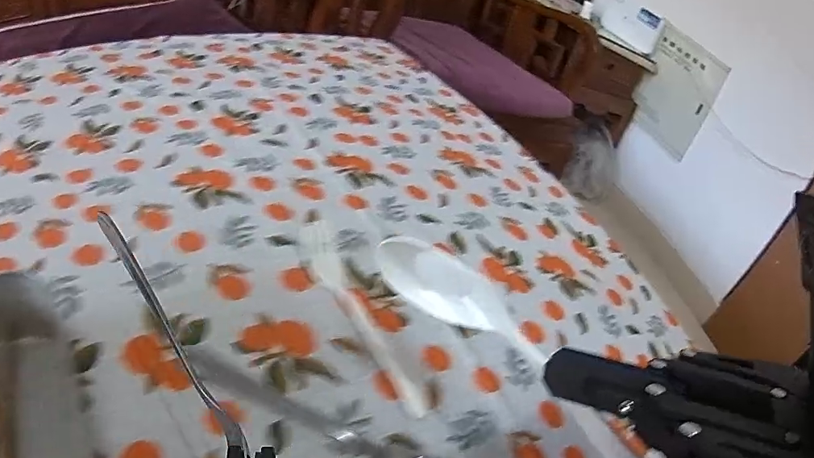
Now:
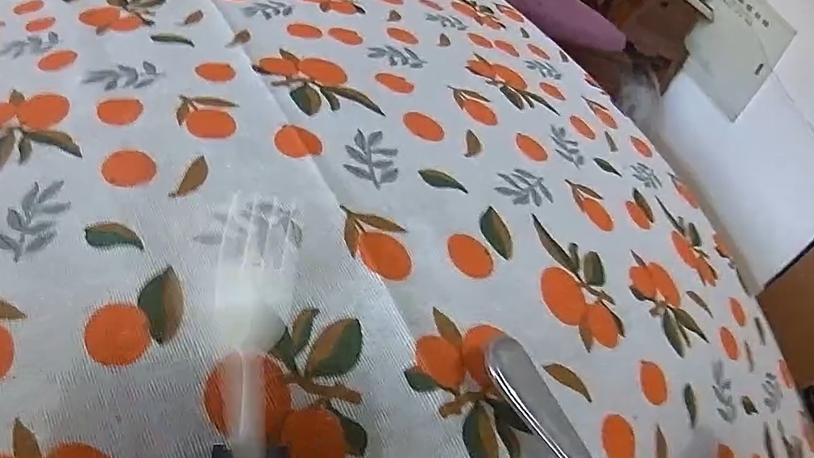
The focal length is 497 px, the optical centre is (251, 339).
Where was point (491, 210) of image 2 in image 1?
[454, 233]
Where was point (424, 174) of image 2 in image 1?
[419, 217]
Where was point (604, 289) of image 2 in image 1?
[521, 268]
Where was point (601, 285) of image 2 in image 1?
[519, 266]
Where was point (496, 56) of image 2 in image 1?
[457, 145]
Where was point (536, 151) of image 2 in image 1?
[480, 202]
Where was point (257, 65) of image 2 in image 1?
[325, 161]
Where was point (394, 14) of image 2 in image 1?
[393, 123]
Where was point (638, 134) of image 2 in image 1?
[555, 184]
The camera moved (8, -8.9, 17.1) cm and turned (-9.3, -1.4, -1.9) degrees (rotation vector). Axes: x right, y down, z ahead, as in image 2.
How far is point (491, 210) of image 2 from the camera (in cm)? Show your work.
Match in image 1: (454, 233)
Lens distortion: too large to triangulate
Depth ≈ 19.1 cm
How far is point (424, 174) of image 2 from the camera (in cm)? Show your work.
Match in image 1: (419, 217)
Lens distortion: too large to triangulate
Depth ≈ 19.5 cm
